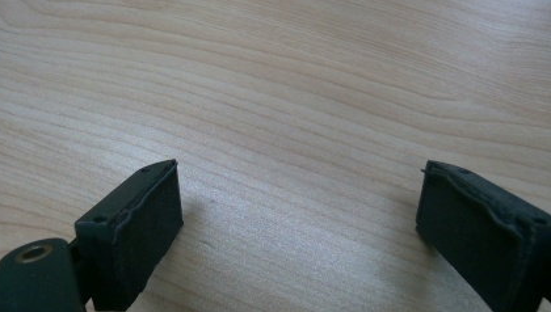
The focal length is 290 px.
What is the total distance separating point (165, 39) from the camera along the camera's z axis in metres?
0.143

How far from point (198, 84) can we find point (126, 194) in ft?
0.250

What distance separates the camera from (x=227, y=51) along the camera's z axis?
5.47 inches

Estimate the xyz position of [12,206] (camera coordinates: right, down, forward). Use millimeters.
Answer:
(-97, 19, 104)

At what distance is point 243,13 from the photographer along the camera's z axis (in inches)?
5.97

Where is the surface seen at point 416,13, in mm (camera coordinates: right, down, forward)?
(75, -76, 152)

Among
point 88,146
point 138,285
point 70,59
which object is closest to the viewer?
point 138,285

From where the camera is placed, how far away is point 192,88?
12.9 cm

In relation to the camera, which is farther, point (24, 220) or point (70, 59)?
point (70, 59)

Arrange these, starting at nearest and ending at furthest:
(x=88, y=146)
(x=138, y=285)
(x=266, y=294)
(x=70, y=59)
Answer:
(x=138, y=285) → (x=266, y=294) → (x=88, y=146) → (x=70, y=59)

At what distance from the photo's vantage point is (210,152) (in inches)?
4.48

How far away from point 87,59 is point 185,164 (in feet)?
0.262

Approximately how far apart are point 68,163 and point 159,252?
0.068 meters

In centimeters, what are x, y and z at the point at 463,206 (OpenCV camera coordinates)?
(4.5, 1.2, 6.8)

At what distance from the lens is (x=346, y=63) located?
0.443 feet

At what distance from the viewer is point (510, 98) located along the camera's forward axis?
0.125 m

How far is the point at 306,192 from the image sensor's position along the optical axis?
4.18 inches

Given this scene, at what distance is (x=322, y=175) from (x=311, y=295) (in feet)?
0.138

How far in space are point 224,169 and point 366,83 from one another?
0.074 meters

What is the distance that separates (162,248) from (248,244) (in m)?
0.031

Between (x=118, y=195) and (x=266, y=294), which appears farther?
(x=266, y=294)

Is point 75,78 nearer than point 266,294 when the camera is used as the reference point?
No

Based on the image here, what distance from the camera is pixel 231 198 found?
0.105 metres
